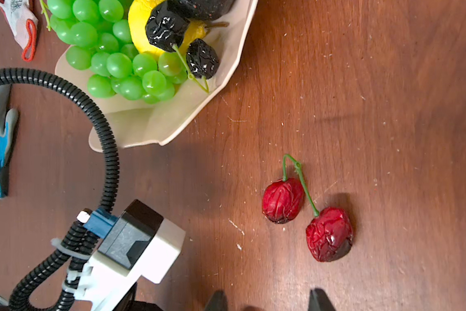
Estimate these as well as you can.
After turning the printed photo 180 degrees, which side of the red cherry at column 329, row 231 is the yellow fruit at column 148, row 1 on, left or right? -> right
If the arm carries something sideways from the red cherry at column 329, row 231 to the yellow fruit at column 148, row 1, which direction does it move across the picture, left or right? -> left
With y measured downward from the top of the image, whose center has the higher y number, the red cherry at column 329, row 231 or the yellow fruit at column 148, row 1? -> the red cherry
